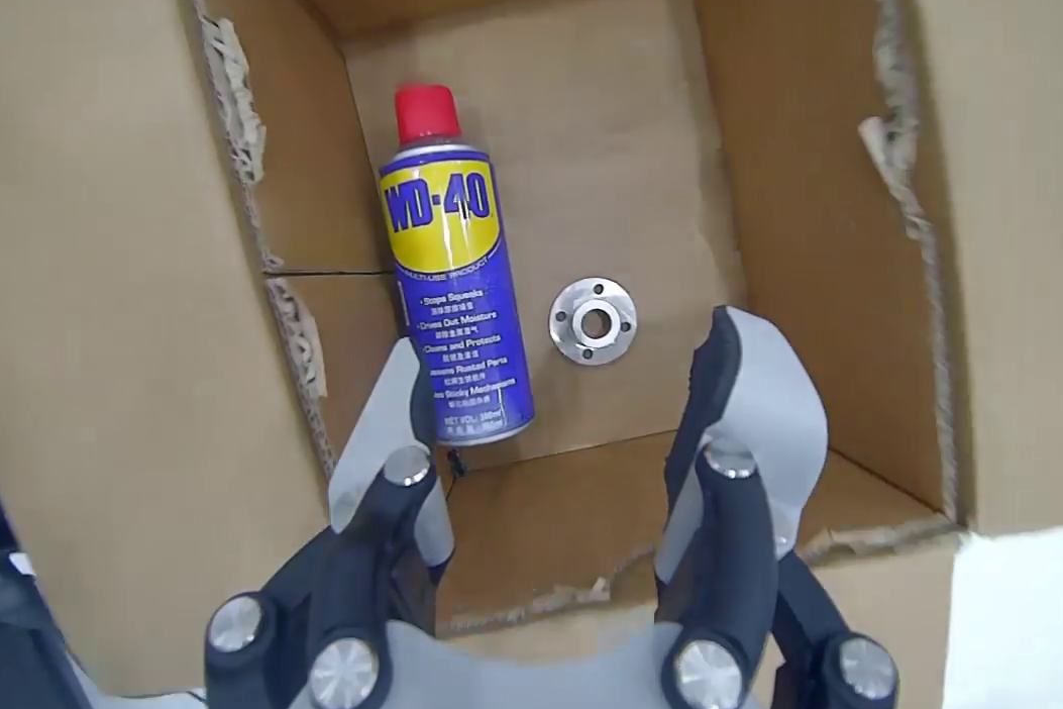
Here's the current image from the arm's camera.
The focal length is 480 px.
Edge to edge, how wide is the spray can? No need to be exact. Approximately 2 in.
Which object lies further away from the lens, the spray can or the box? The spray can is the more distant one.
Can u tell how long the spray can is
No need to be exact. Somewhere around 8 in.
